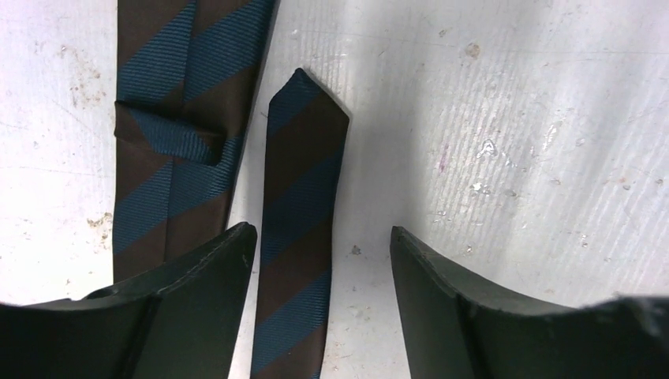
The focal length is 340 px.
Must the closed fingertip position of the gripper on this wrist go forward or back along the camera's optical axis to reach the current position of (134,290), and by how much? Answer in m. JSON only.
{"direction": "back", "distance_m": 0.073}

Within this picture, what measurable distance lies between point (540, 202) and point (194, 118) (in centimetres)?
14.6

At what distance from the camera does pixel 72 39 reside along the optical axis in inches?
5.59

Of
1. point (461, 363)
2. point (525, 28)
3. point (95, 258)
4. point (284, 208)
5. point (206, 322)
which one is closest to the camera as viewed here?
point (461, 363)

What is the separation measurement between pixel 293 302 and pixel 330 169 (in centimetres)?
7.1

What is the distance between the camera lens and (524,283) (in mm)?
152

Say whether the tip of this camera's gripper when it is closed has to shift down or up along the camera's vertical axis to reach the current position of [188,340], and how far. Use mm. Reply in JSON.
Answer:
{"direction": "down", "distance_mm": 19}

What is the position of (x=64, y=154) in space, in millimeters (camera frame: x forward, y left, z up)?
(160, 127, 19)

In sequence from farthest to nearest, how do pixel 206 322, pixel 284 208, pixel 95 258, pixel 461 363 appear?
pixel 95 258
pixel 284 208
pixel 206 322
pixel 461 363

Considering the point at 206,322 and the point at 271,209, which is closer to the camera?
the point at 206,322

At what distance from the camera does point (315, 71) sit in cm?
13.4

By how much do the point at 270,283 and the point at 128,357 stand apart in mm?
107

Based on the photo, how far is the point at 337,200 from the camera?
15.0cm

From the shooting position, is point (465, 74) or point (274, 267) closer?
point (465, 74)

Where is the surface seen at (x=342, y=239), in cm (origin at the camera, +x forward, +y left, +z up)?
(15.6, -0.5, -2.1)

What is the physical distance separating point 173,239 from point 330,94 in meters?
0.10

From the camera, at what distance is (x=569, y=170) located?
0.13 m

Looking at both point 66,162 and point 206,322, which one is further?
point 66,162

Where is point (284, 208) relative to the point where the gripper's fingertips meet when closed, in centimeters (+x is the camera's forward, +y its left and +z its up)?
(0.3, 1.6, 1.0)

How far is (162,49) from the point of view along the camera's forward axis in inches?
5.33

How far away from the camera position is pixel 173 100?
0.460 ft

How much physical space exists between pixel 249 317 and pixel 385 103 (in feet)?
0.41

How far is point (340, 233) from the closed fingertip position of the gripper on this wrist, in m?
0.01

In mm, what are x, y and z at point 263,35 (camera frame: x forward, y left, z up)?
(129, 26, 60)

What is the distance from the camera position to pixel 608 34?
0.12 m

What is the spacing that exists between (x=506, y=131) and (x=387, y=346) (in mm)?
116

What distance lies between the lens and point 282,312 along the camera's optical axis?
17.1cm
